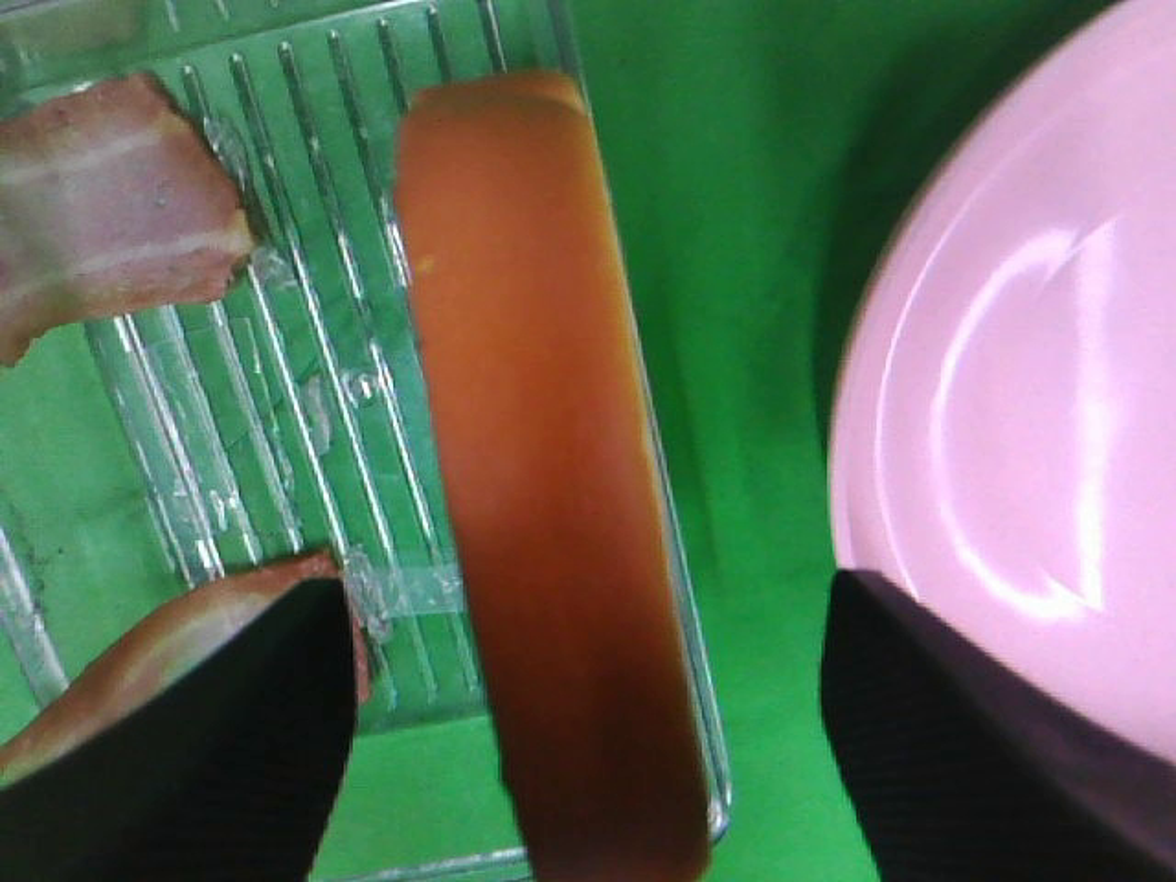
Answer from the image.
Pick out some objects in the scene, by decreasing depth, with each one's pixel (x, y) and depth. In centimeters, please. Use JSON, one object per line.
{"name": "bacon slice", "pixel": [188, 629], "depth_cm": 22.3}
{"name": "clear plastic tray", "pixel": [146, 458], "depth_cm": 22.2}
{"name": "pink plate", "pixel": [1004, 440], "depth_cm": 21.0}
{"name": "bacon slice", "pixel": [113, 203], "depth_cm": 20.1}

